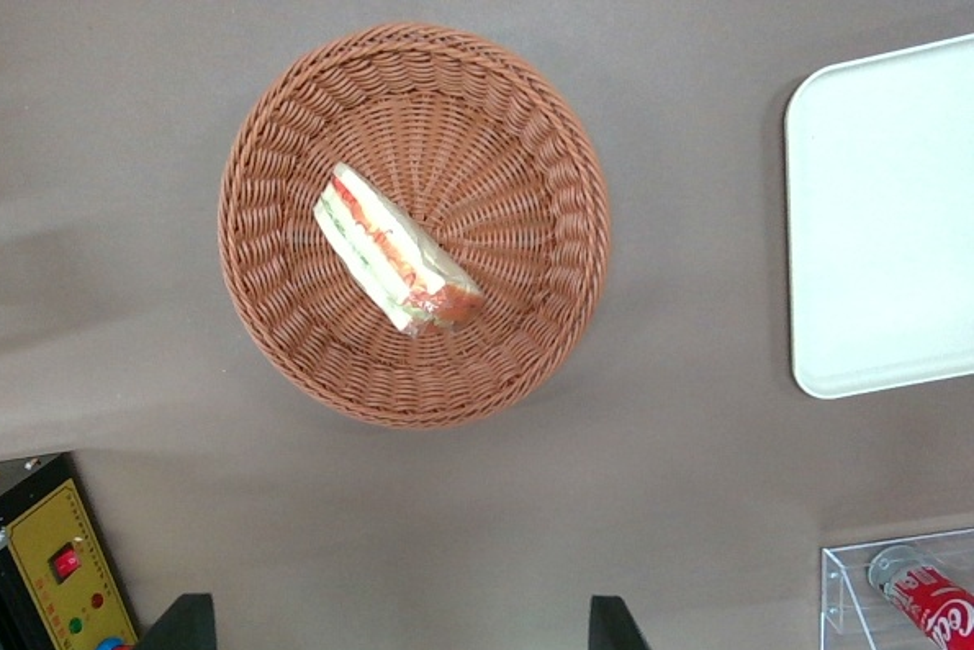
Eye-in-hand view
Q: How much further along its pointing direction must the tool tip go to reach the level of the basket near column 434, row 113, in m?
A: 0.362 m.
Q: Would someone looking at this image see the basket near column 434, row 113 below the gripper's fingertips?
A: No.
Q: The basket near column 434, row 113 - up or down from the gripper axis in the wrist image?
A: Up.
